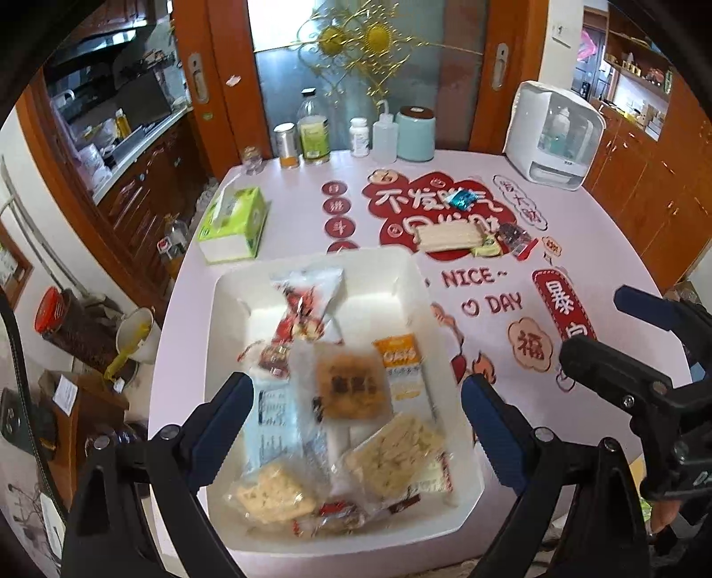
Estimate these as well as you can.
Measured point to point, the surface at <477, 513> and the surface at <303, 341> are 29 cm apart.
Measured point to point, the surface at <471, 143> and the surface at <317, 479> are 90 cm apart.
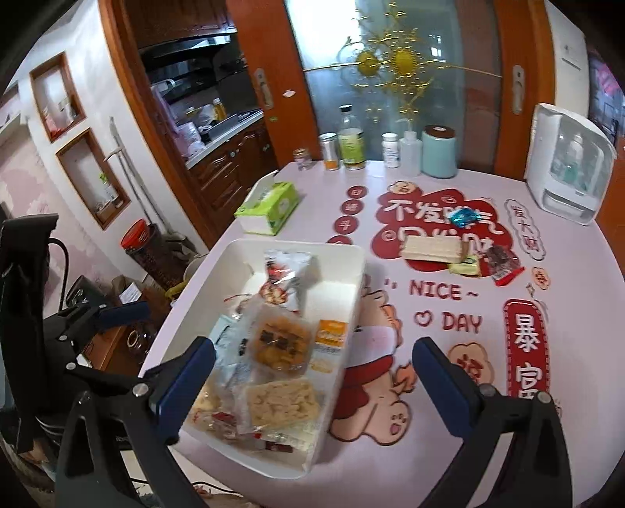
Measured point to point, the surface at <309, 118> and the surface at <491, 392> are 80 cm apart.
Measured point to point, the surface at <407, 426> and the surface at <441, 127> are 68 cm apart.
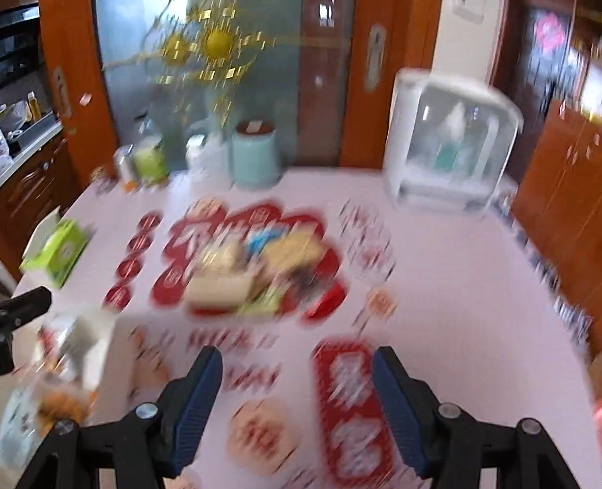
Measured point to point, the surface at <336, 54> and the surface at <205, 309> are 60 cm apart.
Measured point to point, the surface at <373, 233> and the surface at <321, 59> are 42 cm apart.
